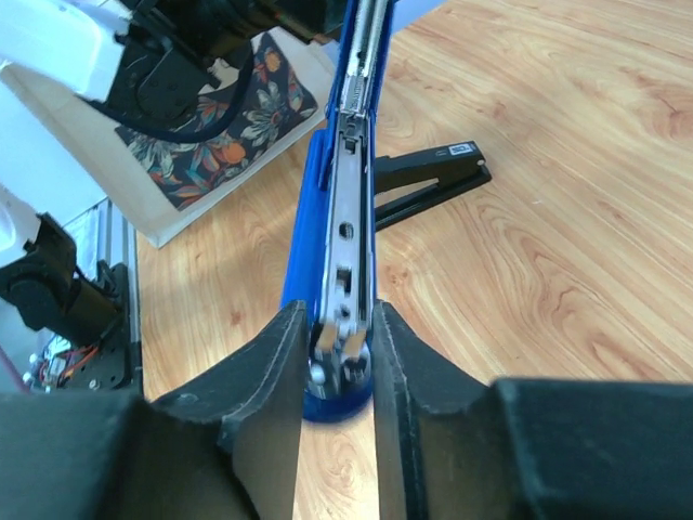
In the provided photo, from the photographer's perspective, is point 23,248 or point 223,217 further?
point 223,217

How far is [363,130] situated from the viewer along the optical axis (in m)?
0.195

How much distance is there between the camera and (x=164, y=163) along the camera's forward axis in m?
0.547

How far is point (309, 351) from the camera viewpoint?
0.133 metres

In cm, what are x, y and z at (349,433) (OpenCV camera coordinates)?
(0.2, 12.9, 34.5)

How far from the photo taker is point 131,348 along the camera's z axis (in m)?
0.502

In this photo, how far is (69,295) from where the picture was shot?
470 millimetres

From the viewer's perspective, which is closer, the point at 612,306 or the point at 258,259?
the point at 612,306

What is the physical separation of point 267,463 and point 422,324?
0.308m

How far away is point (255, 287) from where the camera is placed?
1.591 ft

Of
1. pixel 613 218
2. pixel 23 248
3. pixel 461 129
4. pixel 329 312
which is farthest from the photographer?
pixel 461 129

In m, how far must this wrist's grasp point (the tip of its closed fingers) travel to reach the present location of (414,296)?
0.256

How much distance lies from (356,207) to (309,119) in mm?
478

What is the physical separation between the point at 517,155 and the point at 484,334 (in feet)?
0.633

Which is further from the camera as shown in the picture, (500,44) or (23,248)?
(500,44)

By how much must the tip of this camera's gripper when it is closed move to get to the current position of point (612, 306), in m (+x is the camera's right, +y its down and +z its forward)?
(0.193, 0.015, 0.174)

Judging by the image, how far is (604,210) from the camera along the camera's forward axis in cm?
37.2

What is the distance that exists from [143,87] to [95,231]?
43.5 centimetres

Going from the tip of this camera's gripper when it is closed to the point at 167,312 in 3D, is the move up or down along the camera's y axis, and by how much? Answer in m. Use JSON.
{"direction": "down", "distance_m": 0.042}

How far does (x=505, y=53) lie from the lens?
556mm

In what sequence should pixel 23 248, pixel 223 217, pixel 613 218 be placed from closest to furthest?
pixel 613 218 < pixel 23 248 < pixel 223 217

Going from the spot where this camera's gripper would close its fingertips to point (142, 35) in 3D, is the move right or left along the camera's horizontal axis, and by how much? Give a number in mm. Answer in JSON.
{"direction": "left", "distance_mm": 142}

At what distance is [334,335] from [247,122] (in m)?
0.466

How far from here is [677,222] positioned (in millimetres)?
341

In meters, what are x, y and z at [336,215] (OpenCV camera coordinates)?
(-0.004, -0.016, 0.162)

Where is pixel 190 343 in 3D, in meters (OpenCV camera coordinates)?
(-0.160, 0.086, 0.473)

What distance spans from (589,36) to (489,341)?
0.384 metres
